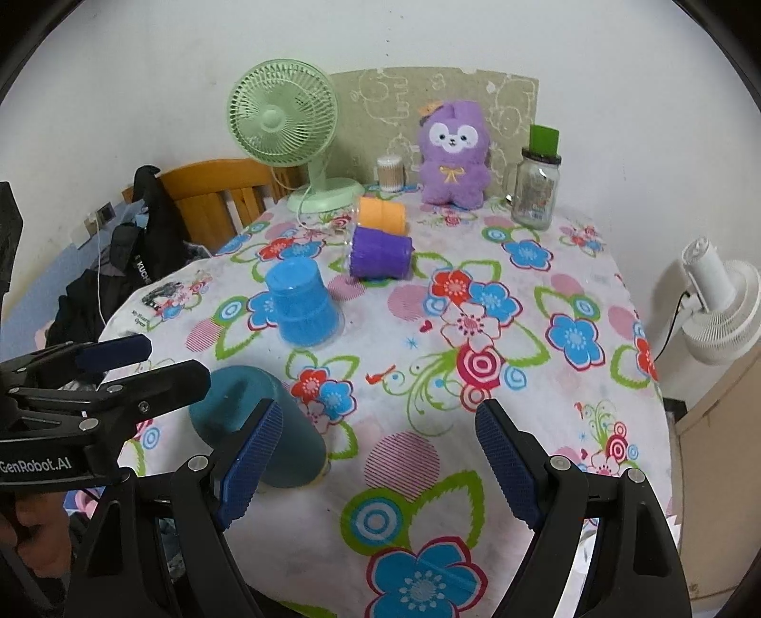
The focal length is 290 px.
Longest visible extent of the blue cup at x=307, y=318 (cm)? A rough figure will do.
9 cm.
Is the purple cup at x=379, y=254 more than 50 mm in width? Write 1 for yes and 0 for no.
1
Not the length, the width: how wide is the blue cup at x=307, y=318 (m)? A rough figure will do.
0.06 m.
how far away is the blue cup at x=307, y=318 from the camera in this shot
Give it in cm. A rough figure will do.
28 cm.
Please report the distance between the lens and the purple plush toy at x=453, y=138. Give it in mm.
441 mm.
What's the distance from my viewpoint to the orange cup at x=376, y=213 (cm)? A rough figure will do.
40 cm.
